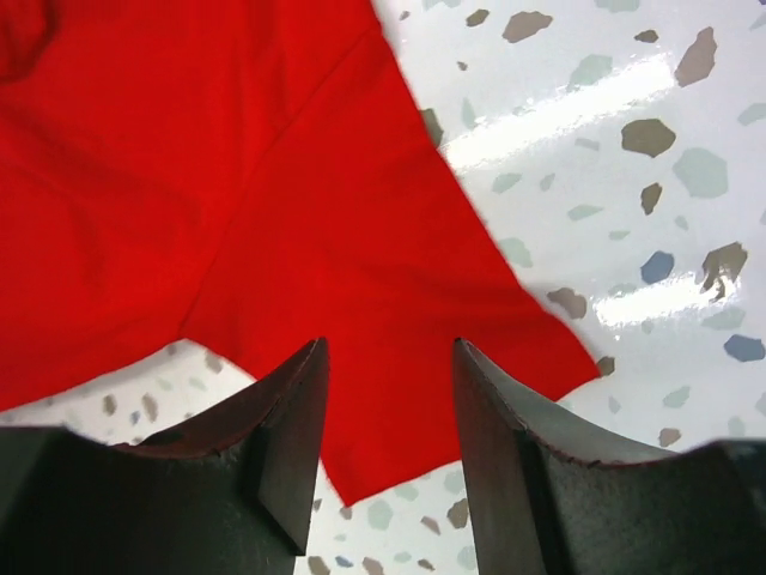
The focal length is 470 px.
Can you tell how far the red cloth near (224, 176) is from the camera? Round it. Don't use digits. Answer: twenty-seven centimetres
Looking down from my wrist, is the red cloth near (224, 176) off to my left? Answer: yes
